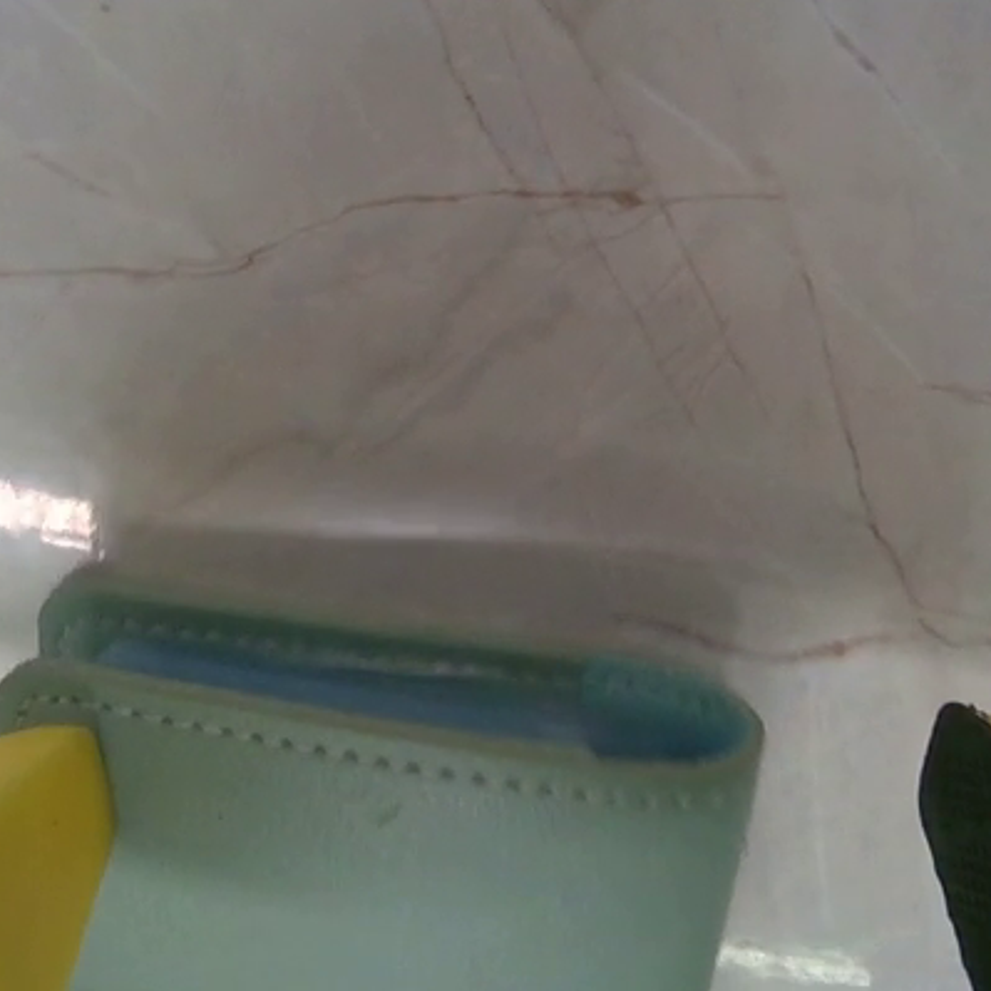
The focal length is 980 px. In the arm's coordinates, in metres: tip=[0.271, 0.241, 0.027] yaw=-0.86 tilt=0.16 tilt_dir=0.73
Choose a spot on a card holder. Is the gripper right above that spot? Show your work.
Card holder: at (418, 848)
Spot straight below the gripper: (520, 771)
Gap right in the image: about -0.010 m
Gap up in the image: about -0.006 m
Image right, in the arm's axes = (cos(yaw), sin(yaw)) = (cos(-0.86), sin(-0.86)) = (0.652, -0.758)
Image up, in the arm's axes = (-sin(yaw), cos(yaw)) = (0.758, 0.652)
Move = gap right * image right + gap up * image up = -0.010 * (0.652, -0.758) + (-0.006) * (0.758, 0.652) = (-0.011, 0.004) m
Target = tip + move = (0.271, 0.241) + (-0.011, 0.004) = (0.260, 0.245) m
Distance to move = sqrt((-0.011)^2 + 0.004^2) = 0.012 m
Lined up (within 0.02 m)? 0.012 < 0.02, so yes
